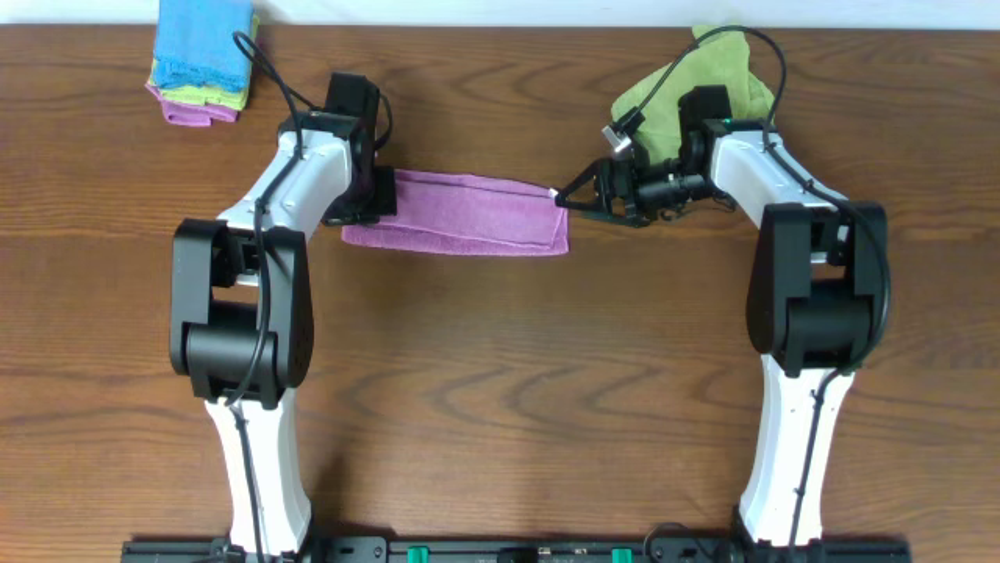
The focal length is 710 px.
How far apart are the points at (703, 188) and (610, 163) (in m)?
0.113
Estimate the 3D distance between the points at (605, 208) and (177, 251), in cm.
48.1
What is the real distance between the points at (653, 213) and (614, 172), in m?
0.093
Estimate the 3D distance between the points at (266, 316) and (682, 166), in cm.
53.2
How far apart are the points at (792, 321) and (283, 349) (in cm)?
39.9
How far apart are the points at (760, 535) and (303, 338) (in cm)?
45.6
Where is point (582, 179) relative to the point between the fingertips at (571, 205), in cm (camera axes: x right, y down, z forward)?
0.7, -2.5, -6.8
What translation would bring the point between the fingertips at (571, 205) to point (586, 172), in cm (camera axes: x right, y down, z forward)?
1.2, -3.2, -7.3
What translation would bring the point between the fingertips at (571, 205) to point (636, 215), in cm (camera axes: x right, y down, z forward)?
7.8, 1.6, -4.2
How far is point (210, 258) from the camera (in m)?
0.522
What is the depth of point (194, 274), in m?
0.525
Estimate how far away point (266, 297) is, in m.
0.526
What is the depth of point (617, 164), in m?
0.856
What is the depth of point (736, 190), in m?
0.711
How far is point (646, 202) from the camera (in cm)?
86.6
